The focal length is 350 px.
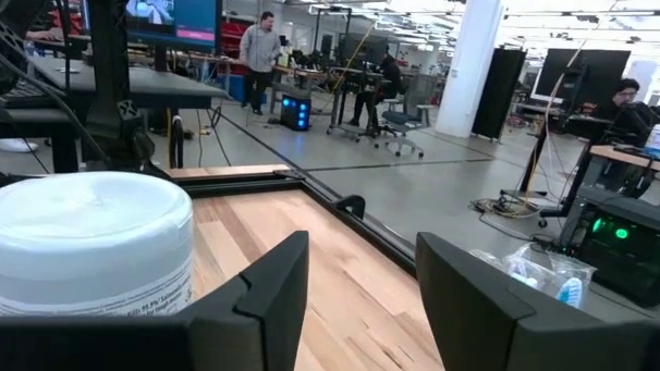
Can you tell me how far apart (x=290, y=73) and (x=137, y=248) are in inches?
218.03

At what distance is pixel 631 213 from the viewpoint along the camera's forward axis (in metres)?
2.261

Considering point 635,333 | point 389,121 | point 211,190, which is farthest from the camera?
point 389,121

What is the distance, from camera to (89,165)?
69.2 centimetres

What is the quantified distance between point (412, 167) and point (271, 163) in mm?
1755

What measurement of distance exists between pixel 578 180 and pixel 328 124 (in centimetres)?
368.8

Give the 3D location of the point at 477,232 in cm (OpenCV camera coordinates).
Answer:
(120.1, 38.1, 287.6)

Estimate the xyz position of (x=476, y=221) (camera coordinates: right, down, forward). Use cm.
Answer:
(128.1, 31.5, 309.0)

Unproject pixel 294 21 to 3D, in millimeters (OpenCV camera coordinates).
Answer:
(-572, -2655, 5688)

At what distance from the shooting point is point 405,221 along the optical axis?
9.421 ft

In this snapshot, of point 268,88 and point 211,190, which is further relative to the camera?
point 268,88

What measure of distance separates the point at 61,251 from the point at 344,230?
0.549 m

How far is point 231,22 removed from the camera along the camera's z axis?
574.4 cm

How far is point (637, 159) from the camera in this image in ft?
7.461

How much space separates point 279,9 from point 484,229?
4680 mm

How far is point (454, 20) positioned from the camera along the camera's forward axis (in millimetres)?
5600

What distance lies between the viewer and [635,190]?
2585 mm

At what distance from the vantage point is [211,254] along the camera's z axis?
1.782 ft

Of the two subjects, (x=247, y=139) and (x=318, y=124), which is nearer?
(x=247, y=139)

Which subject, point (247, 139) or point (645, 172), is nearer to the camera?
point (645, 172)

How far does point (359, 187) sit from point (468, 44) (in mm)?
3723

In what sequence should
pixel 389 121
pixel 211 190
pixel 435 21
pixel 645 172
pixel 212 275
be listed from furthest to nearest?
1. pixel 435 21
2. pixel 389 121
3. pixel 645 172
4. pixel 211 190
5. pixel 212 275

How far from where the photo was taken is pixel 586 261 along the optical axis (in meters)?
2.469
